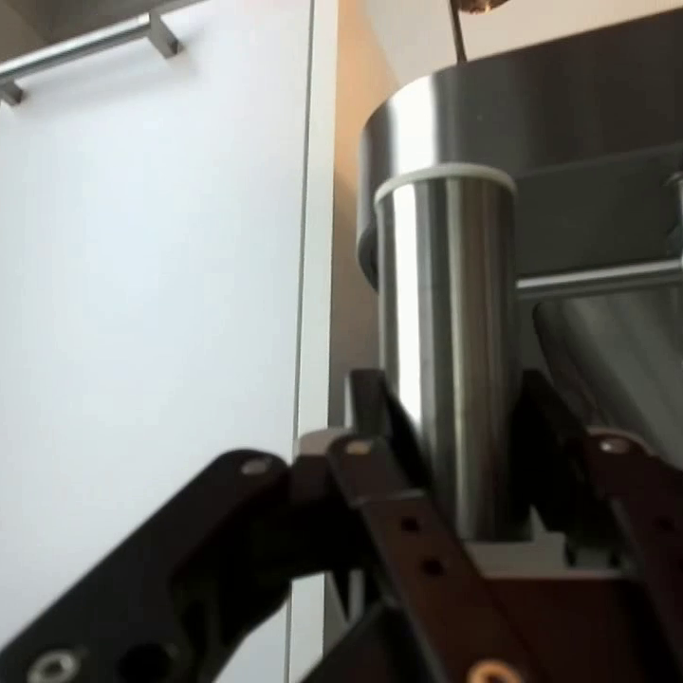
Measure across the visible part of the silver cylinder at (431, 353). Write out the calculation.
Actual span ≈ 2.9 cm
Endpoints: (381, 355), (515, 351)
Apparent span = √((515 - 381)² + (355 - 351)²) = 134 px
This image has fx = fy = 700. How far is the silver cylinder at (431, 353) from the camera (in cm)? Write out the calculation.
Depth = focal length × actual span / apparent span = 700 × 2.9 / 134 = 15.1 cm
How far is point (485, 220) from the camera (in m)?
0.15
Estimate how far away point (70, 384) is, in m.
0.47
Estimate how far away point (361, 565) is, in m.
0.10
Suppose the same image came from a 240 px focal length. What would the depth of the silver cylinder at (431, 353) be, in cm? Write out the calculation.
Depth = focal length × actual span / apparent span = 240 × 2.9 / 134 = 5.2 cm
